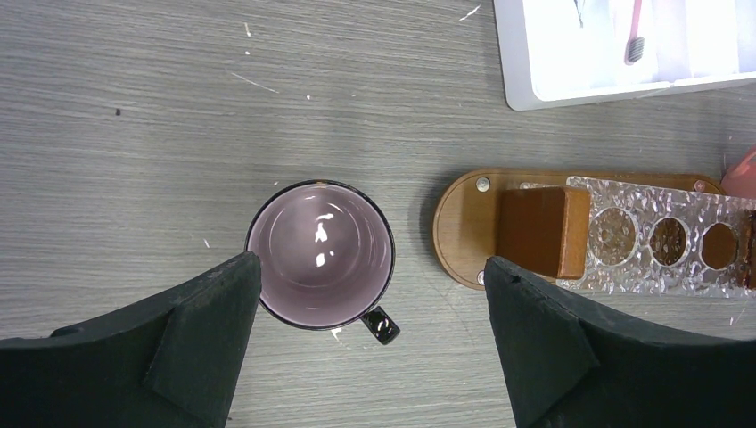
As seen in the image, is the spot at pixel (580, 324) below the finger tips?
yes
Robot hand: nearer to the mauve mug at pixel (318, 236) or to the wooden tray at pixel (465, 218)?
the mauve mug
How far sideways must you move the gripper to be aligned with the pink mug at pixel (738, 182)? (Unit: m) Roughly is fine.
right 0.36 meters
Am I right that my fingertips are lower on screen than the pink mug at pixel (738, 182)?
yes
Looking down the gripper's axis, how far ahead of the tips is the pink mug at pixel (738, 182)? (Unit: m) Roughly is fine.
0.18 meters
